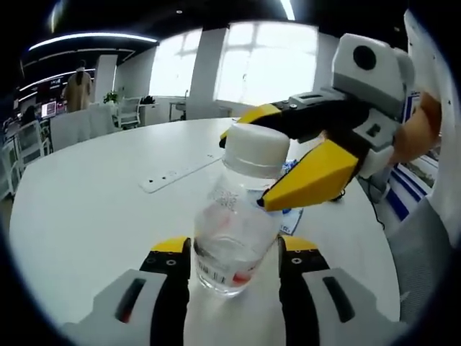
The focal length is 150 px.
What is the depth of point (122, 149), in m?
0.434
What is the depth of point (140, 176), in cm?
31.6
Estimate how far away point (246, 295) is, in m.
0.135
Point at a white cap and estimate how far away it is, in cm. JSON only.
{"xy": [256, 148], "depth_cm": 6.5}
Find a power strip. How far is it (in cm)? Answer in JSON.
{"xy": [176, 173], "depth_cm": 36.1}
